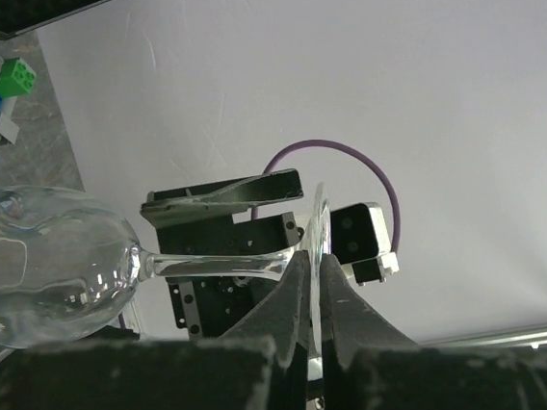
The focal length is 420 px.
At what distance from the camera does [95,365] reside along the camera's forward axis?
0.04 meters

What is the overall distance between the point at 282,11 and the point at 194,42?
0.540ft

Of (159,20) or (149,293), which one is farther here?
(149,293)

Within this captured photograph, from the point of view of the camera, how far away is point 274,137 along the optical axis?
77.4 cm

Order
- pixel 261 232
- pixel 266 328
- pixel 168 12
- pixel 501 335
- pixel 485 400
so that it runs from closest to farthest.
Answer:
pixel 485 400 → pixel 266 328 → pixel 261 232 → pixel 168 12 → pixel 501 335

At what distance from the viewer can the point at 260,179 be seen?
0.927 feet

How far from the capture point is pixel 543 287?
77.4 cm

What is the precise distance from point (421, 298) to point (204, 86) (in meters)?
0.58

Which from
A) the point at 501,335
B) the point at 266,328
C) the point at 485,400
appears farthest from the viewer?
the point at 501,335

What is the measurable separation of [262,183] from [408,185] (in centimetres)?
54.9

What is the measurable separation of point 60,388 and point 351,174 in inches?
29.99

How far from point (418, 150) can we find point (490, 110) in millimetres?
148

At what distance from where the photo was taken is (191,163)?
802 millimetres

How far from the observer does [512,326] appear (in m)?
0.80

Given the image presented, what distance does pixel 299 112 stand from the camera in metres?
0.76

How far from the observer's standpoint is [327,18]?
0.72m

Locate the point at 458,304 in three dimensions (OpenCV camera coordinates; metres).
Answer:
(0.377, 0.203, 0.805)

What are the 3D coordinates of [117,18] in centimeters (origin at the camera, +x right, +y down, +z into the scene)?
(-26.6, -32.1, 75.5)

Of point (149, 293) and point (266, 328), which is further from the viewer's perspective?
point (149, 293)

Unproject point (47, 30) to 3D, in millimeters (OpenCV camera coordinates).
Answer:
(-383, -299, 763)

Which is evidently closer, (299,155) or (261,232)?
(261,232)

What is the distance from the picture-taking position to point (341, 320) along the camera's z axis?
0.281 feet

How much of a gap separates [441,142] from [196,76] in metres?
0.46
